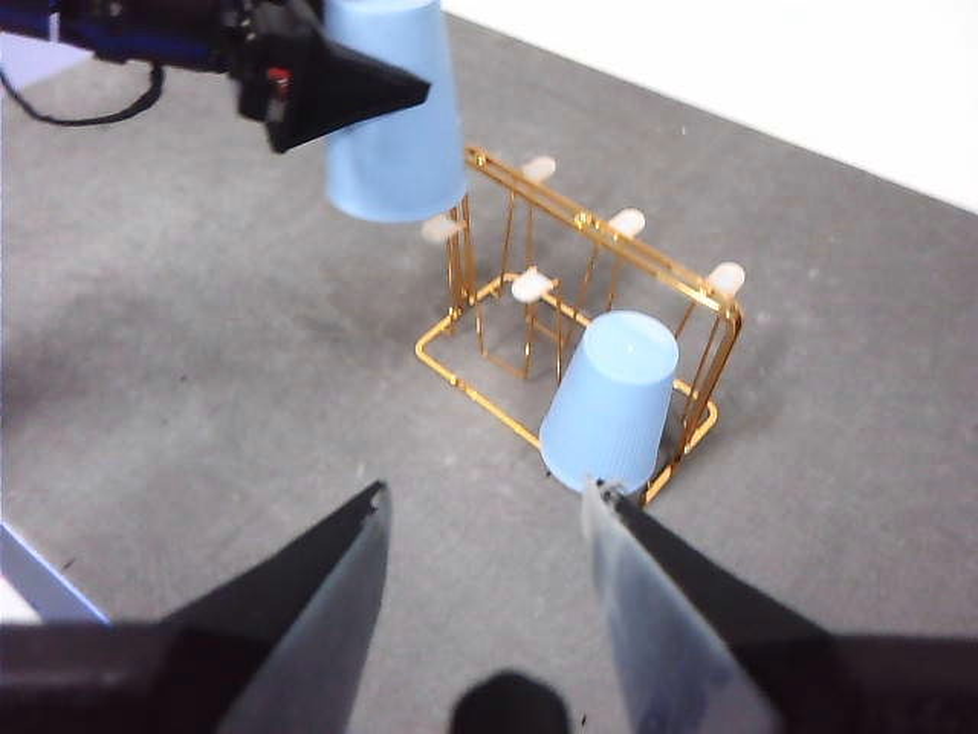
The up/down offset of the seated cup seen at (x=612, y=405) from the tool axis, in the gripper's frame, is 9.6 centimetres down.
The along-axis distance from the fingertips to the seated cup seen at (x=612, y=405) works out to 26.3 centimetres.
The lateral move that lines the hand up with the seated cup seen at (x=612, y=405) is 6.5 centimetres to the right.
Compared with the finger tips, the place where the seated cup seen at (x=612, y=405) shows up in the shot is higher.
